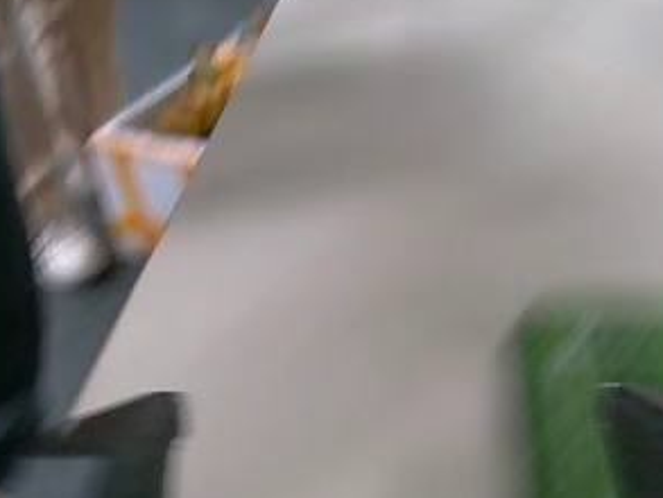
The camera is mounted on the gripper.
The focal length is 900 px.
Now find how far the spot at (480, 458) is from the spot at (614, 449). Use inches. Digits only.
3
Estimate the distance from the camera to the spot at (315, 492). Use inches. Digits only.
7
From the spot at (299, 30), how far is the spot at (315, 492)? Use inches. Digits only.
11
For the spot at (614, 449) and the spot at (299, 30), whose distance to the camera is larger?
spot at (299, 30)
